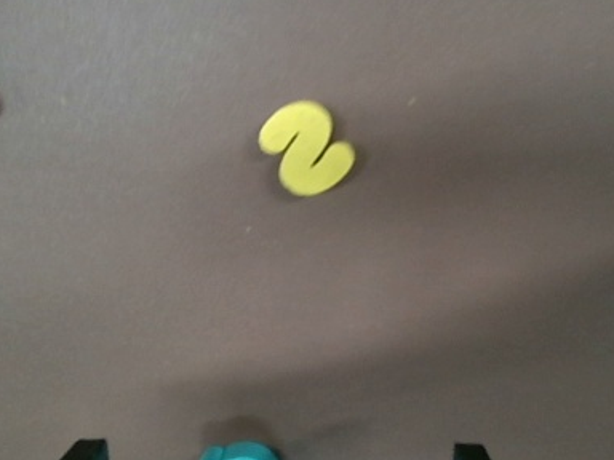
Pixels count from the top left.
Pixel (x=368, y=430) appears at a camera distance of 19.3 cm.
Pixel (x=7, y=50) appears at a camera distance of 17.1 cm.
Pixel (x=525, y=310) appears at a camera distance of 18.2 cm.
Pixel (x=347, y=104) appears at a camera distance of 17.1 cm.
Pixel (x=563, y=216) appears at a camera distance of 17.5 cm.
